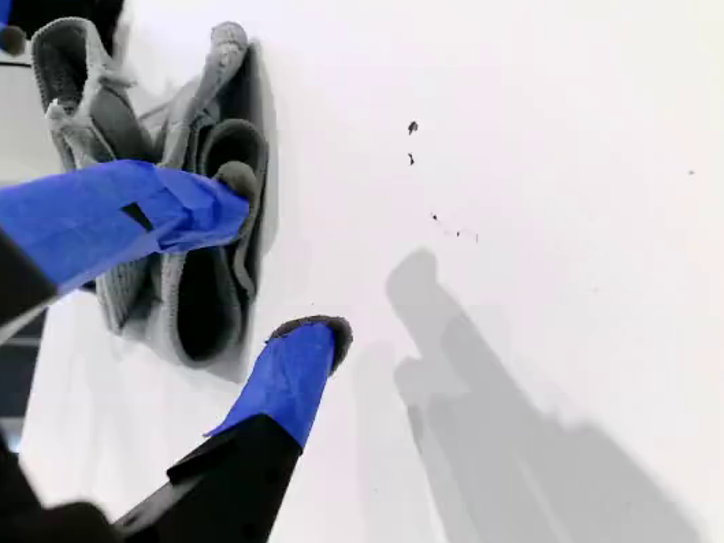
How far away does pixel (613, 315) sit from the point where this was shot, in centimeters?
10.8
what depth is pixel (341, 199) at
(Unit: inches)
7.1
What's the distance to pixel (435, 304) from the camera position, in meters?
0.144
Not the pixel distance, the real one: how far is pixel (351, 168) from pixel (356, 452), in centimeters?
7.9
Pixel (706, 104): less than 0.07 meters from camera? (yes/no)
No
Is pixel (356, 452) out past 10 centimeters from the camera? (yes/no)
Yes
